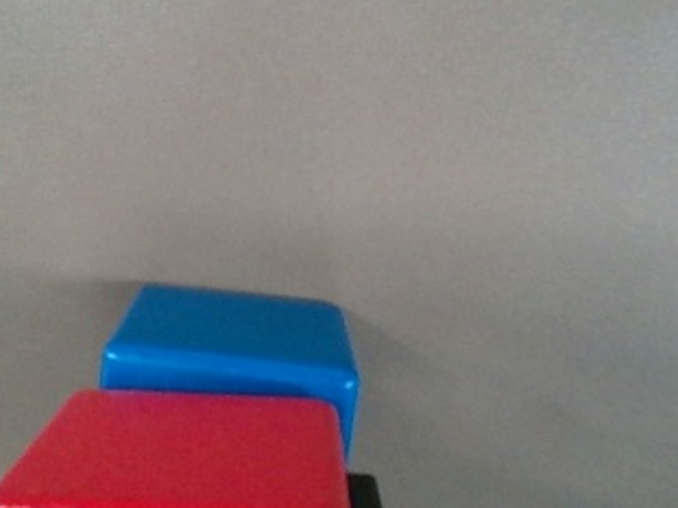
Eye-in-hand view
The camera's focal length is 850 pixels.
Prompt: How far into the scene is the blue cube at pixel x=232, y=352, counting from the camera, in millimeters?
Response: 173 mm

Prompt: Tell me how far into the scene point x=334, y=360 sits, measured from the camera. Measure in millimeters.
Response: 177 mm

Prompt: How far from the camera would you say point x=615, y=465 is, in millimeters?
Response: 226 mm

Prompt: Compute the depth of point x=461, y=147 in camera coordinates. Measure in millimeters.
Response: 205 mm

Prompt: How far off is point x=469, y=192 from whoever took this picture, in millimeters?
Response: 208 mm

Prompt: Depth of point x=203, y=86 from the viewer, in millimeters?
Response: 197 mm

